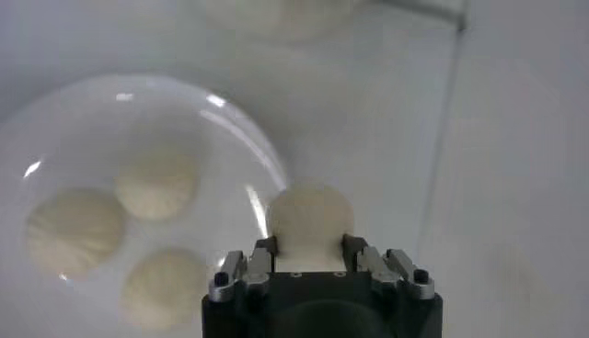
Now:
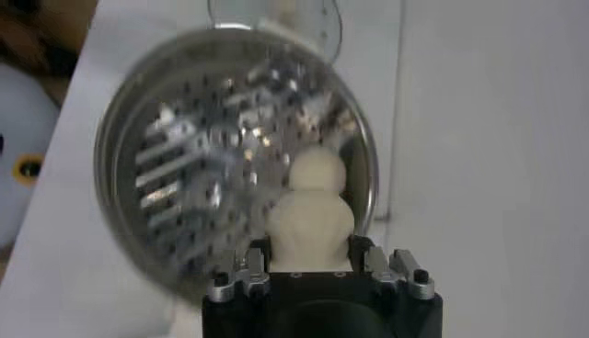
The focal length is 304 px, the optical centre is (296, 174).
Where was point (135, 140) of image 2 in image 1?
out of view
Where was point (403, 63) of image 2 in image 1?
out of view
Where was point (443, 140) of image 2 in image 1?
out of view
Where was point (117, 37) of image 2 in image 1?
out of view
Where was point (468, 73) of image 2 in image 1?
out of view
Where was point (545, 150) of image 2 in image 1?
out of view
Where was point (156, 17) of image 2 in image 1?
out of view
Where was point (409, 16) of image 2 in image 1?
out of view
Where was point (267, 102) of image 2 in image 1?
out of view
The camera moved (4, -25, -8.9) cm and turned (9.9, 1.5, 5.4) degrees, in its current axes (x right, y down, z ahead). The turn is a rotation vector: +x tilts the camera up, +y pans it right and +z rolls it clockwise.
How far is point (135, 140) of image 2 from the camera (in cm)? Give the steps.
In image 1: out of view, so can't triangulate
Depth by eye ≈ 33.7 cm
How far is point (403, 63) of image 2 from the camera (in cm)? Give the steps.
In image 1: out of view, so can't triangulate
Depth by eye ≈ 71.4 cm
